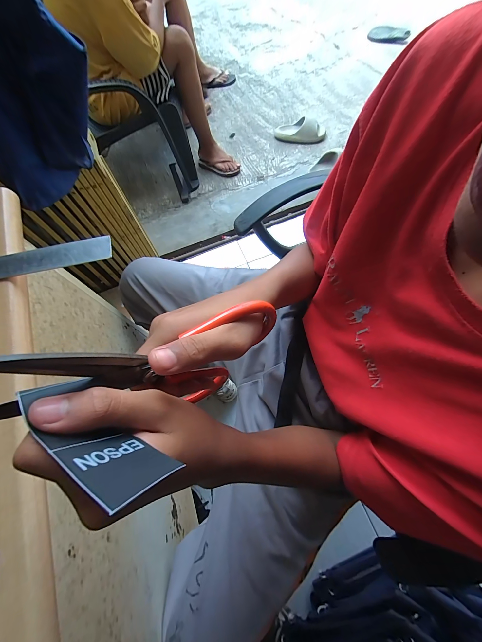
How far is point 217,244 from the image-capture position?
116.7cm

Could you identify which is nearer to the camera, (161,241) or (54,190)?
(54,190)

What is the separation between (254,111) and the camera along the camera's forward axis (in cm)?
151.6

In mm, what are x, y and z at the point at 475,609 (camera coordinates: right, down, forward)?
(569, 700, 624)

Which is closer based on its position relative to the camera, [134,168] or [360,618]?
[360,618]

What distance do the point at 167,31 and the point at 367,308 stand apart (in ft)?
4.22

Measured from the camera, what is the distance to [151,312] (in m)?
0.59

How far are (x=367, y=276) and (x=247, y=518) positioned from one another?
1.205 feet

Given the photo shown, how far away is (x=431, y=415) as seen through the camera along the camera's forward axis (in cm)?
20.8

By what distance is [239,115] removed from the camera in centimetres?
150.6

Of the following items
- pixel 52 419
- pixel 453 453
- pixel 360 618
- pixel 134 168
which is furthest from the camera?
pixel 134 168

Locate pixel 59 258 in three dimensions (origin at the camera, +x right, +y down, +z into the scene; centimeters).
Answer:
(-18.9, -6.5, 26.7)

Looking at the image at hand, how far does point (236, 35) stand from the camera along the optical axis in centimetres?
188.8

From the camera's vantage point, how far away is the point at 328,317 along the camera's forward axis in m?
0.33

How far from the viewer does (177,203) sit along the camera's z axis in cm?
126.9

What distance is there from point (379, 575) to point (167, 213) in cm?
151.5

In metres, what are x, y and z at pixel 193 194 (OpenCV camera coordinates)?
(-0.240, -0.630, 1.286)

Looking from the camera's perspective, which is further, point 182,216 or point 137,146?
point 137,146

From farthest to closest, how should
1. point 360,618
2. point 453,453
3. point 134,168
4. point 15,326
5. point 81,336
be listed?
point 134,168, point 360,618, point 81,336, point 15,326, point 453,453

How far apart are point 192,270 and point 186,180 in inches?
37.23

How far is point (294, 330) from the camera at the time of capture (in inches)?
15.85

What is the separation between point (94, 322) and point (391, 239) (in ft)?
1.50

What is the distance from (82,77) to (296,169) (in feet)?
3.52
